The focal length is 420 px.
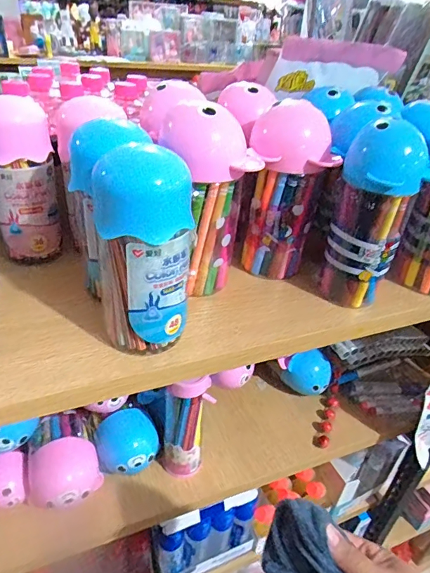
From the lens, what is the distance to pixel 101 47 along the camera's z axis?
216.4cm

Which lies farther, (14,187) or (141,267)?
(14,187)

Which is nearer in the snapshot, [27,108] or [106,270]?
[106,270]

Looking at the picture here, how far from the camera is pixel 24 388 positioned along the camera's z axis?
363 millimetres

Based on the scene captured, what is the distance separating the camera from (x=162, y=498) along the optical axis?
0.54 m

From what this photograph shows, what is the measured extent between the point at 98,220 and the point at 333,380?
0.49m

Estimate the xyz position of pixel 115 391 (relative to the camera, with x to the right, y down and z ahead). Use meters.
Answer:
(-0.088, 0.093, 0.378)

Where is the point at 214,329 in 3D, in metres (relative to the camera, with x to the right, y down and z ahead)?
(0.000, 0.045, 0.441)

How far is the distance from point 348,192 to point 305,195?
0.179 ft

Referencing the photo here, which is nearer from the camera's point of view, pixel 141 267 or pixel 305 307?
pixel 141 267

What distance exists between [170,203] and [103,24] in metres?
2.23

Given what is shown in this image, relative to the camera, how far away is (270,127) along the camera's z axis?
1.488ft

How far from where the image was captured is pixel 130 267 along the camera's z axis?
1.117 feet

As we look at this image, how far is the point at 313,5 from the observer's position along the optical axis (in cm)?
233.3

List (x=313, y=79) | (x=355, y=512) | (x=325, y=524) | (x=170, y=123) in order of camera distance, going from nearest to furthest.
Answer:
(x=325, y=524), (x=170, y=123), (x=313, y=79), (x=355, y=512)

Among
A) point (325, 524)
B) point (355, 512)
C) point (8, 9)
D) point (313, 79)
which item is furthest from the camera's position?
point (8, 9)

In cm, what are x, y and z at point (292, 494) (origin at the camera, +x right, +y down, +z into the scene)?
(12.6, 33.7, 68.7)

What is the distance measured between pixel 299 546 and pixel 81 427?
1.048ft

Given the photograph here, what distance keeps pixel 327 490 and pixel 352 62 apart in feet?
2.25

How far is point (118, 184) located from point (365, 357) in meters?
0.49

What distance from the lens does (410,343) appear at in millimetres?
698

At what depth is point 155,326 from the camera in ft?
1.23

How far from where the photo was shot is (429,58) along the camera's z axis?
658 millimetres
